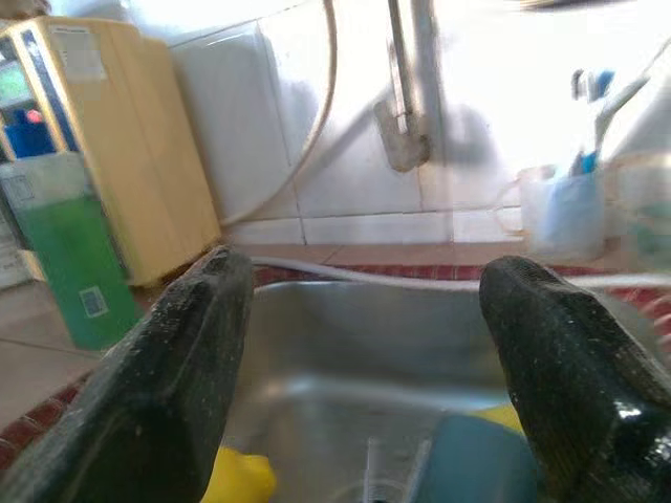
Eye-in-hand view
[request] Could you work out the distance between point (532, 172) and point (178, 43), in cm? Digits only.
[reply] 44.1
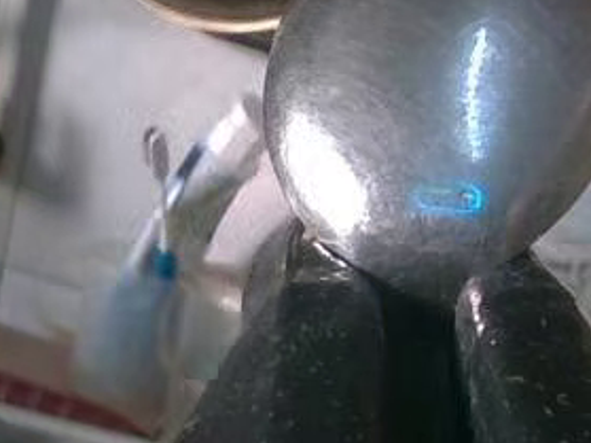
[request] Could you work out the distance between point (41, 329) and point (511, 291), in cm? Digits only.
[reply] 50.9
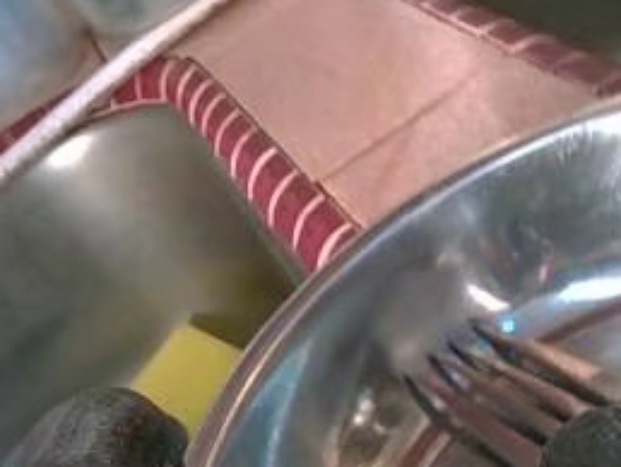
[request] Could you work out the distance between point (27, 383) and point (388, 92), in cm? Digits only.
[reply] 25.9
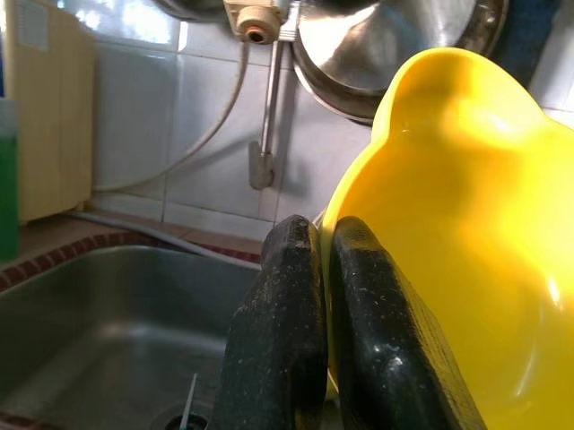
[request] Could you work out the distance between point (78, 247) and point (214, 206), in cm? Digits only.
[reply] 20.3
